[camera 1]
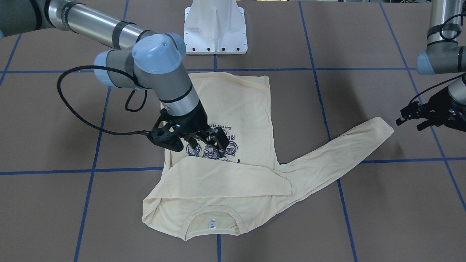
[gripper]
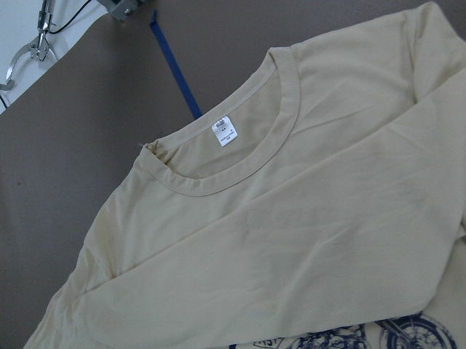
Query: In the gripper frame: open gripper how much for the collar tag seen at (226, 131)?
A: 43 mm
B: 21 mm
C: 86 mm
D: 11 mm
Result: B: 21 mm
